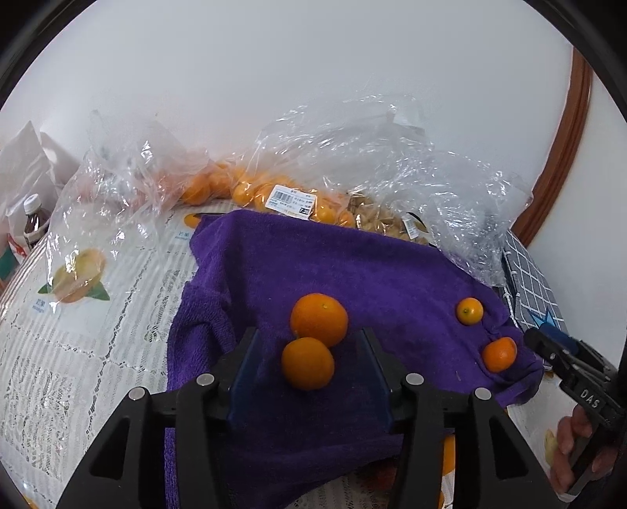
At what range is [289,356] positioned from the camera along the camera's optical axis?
13.2cm

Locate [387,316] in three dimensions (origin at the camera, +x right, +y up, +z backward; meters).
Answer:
(0.072, -0.043, -0.214)

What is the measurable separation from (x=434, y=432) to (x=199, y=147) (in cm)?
41.4

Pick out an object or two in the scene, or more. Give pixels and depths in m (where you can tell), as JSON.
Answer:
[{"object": "bottle", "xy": [33, 219]}, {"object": "small orange", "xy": [308, 363], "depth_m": 0.129}, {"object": "larger orange", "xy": [319, 319], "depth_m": 0.155}, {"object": "purple towel", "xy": [353, 266], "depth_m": 0.258}]

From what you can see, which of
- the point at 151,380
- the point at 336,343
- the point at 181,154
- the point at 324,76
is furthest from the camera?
the point at 324,76

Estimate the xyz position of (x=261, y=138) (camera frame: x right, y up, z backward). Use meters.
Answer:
(-0.068, 0.187, -0.300)

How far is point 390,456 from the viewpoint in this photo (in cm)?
9.3

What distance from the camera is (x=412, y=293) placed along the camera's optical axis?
25.0 cm

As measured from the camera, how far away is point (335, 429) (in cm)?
12.3

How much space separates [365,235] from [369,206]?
0.305 feet

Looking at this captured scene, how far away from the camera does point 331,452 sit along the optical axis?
0.087 meters

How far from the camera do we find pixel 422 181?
313mm

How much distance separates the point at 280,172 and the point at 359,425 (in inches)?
11.89

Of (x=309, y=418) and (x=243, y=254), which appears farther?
(x=243, y=254)

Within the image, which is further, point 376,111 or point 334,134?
point 334,134

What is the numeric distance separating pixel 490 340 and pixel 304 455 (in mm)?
263

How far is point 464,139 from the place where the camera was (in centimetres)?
34.6

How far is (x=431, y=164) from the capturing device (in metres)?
0.301
